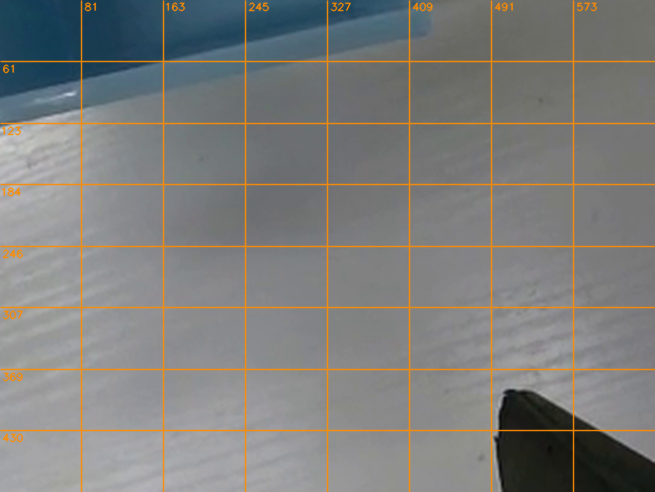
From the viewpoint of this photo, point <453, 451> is 24 cm away.
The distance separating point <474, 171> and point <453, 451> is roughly 7 cm.
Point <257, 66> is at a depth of 14 cm.
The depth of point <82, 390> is 23 cm.
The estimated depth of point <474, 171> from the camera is 23 cm.
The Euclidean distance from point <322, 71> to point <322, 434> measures 9 cm.
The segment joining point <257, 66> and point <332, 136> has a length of 8 cm.
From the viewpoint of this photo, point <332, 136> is 22 cm away.
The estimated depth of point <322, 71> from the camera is 22 cm.
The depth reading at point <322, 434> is 24 cm.
